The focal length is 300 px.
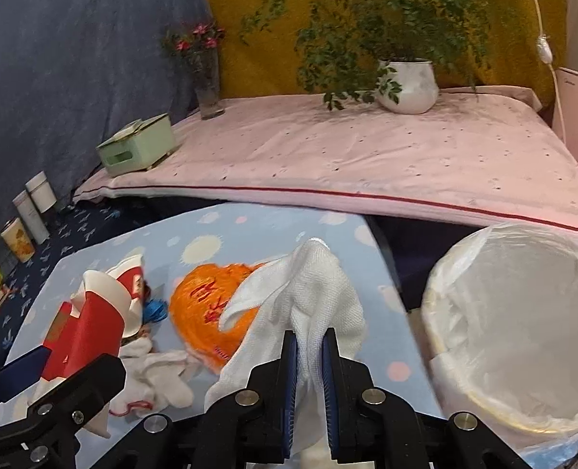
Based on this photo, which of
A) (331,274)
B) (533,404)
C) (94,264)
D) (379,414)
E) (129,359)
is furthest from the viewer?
(94,264)

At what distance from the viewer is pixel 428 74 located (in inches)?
23.03

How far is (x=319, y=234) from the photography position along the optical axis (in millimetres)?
386

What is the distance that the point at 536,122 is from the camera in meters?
0.527

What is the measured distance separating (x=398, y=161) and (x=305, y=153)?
0.171 m

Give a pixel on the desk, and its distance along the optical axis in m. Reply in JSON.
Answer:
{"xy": [260, 232], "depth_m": 0.421}

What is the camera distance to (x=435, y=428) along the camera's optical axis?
0.059m

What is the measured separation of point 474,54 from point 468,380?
31.29 inches

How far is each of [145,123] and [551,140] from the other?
98.1cm

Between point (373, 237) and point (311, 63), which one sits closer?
point (373, 237)

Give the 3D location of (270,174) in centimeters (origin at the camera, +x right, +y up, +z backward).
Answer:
(-3.0, 9.6, -47.0)

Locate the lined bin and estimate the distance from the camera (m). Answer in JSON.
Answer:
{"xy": [524, 328], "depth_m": 0.320}

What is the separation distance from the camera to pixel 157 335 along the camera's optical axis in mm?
306

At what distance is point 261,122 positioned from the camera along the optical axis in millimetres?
798

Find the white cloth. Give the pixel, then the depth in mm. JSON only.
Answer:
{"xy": [308, 289], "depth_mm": 127}

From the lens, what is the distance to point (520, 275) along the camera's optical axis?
30.3 cm

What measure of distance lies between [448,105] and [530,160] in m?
0.368

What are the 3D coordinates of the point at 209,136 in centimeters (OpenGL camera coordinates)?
(-23.1, 28.5, -81.2)

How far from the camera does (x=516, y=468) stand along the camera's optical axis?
34 millimetres

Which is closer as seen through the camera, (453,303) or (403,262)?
(453,303)
